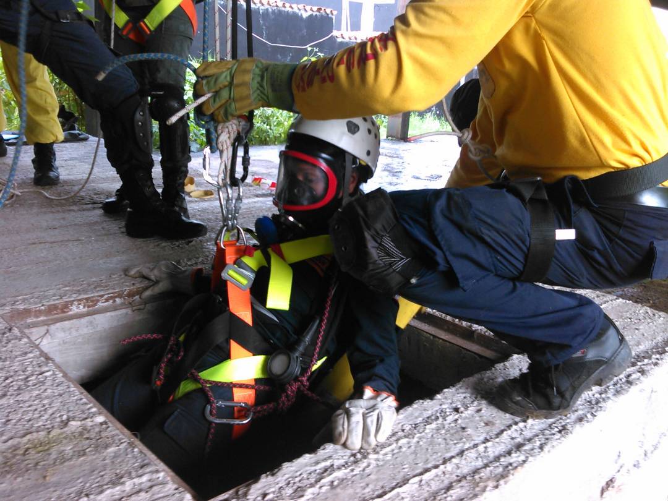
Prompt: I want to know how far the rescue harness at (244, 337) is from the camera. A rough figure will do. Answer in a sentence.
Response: Relative to the camera, the rescue harness at (244, 337) sits at a depth of 248 cm.

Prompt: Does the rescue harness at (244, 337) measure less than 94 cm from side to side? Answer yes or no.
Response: yes

